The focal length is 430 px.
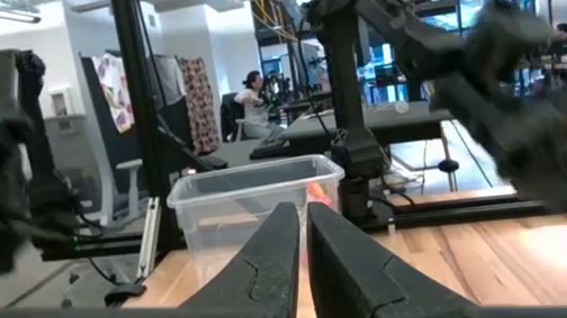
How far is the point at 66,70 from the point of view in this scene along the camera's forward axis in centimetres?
511.8

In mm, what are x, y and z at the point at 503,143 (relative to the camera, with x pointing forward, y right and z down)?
(400, 203, -15)

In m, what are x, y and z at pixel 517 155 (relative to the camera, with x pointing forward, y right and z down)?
(0.401, 0.217, -0.004)

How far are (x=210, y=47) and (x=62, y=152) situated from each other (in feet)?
11.774

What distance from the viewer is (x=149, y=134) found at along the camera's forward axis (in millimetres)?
767

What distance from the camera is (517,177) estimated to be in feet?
1.365

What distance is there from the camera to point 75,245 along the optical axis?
2.790 feet

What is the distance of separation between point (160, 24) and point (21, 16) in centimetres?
168.1

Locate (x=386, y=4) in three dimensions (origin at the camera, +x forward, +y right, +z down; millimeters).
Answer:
(578, 141, -211)

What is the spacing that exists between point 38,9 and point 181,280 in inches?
222.40

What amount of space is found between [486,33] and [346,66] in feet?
1.010

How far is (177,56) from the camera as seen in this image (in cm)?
575.2

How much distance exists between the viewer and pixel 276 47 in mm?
5605

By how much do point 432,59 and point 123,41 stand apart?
0.527m

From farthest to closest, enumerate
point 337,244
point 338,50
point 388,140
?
point 388,140
point 338,50
point 337,244

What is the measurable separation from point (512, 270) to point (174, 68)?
5.762 meters

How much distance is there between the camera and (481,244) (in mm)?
652

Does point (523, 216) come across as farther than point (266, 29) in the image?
No

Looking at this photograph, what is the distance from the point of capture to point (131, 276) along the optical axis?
0.709 metres

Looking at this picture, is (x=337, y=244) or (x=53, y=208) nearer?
(x=337, y=244)

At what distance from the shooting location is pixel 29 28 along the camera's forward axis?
5032mm

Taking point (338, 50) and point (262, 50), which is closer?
point (338, 50)

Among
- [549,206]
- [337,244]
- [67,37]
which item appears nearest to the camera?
[337,244]
